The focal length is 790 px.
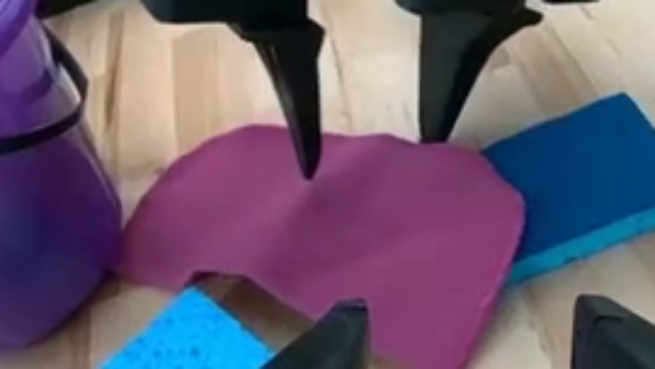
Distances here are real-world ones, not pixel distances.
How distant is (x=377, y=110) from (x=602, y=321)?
0.994ft

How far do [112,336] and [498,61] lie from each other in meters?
0.221

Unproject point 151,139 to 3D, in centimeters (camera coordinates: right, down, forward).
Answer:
(-9.3, -2.4, 43.5)

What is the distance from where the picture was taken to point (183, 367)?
0.299 meters

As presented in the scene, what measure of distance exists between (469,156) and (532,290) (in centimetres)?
6.1

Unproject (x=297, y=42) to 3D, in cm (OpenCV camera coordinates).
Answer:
(-1.0, -5.2, 29.2)

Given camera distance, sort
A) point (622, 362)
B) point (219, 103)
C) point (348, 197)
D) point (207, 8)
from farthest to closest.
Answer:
point (219, 103) > point (348, 197) > point (207, 8) > point (622, 362)

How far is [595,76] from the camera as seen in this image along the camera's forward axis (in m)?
0.359

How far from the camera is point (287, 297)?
0.301 meters

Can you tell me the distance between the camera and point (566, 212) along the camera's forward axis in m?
0.294

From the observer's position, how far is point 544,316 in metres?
0.282

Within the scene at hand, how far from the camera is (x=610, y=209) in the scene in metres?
0.289

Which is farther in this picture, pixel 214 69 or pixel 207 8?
pixel 214 69

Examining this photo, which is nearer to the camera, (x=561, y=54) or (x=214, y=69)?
(x=561, y=54)

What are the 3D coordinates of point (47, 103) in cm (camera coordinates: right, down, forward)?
(-10.2, -3.0, 30.0)

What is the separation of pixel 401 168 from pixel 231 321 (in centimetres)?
9.4

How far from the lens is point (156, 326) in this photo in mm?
318

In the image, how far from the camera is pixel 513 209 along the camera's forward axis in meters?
0.291

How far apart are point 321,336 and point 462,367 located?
0.653 feet

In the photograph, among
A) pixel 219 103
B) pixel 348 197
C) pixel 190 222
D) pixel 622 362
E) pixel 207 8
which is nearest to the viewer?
pixel 622 362

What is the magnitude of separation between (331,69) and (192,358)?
187 mm

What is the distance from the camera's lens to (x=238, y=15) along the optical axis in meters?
0.273

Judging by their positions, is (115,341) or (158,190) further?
(158,190)
